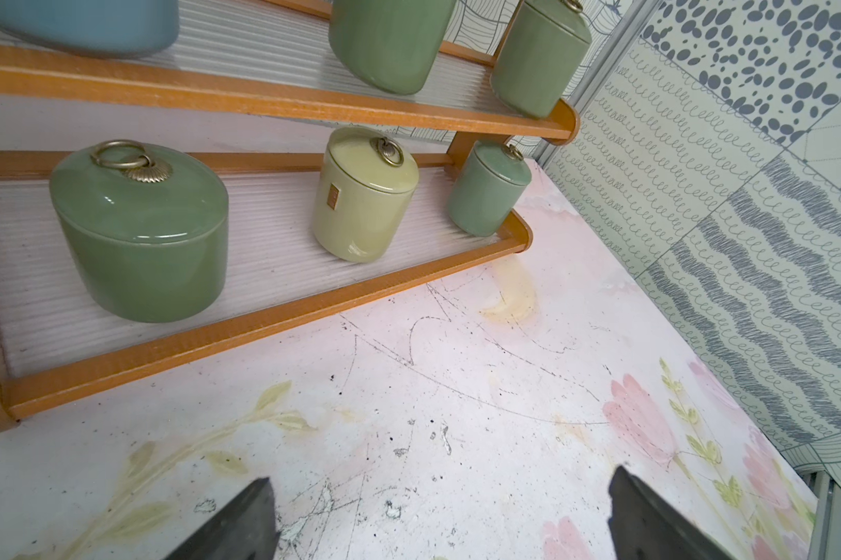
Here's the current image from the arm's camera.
<question>How much should the hand move in the plane at right angles to the fingers to point right at the blue canister at 106,29? No need to be exact. Don't use digits.</question>
<answer>left by thirteen centimetres and up by twelve centimetres</answer>
<question>How far away along the pointing direction is the blue canister at 106,29 from the gripper fingertips? No need to be exact. Don't use digits.</question>
<answer>ten centimetres</answer>
